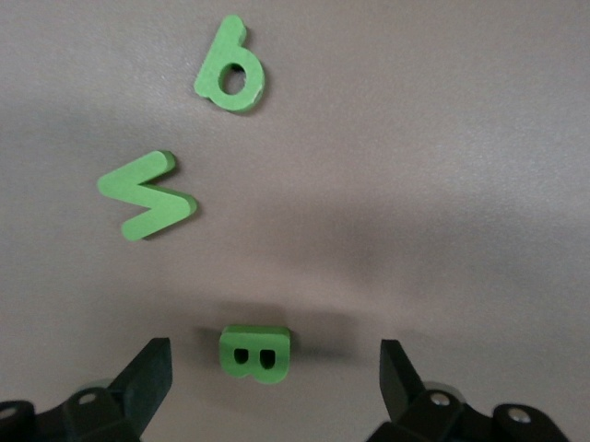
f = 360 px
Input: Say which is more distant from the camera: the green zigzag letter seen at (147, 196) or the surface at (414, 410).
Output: The green zigzag letter seen at (147, 196).
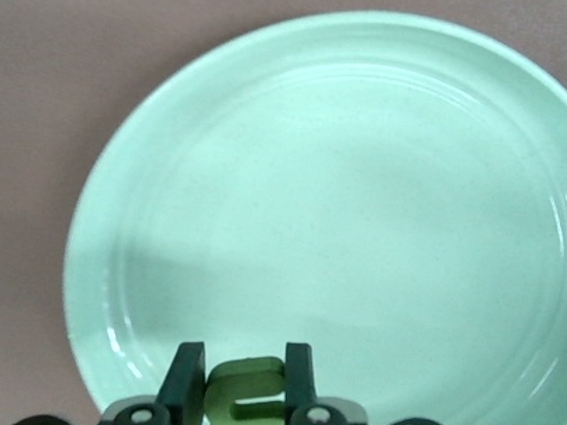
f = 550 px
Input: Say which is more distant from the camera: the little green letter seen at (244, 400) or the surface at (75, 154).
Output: The surface at (75, 154).
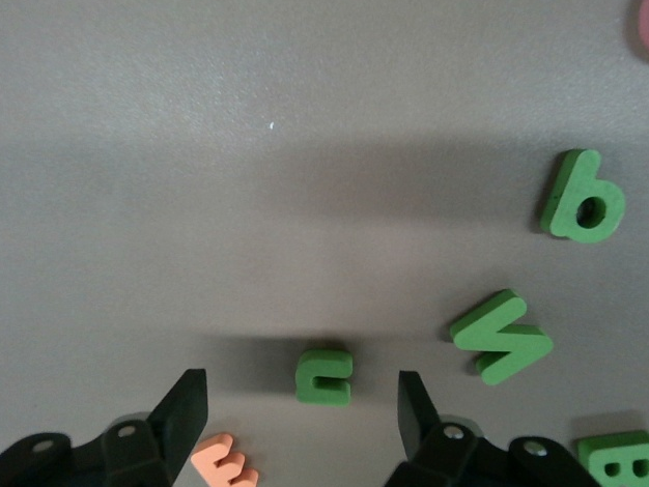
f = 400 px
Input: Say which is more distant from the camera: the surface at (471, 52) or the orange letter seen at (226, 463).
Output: The orange letter seen at (226, 463).
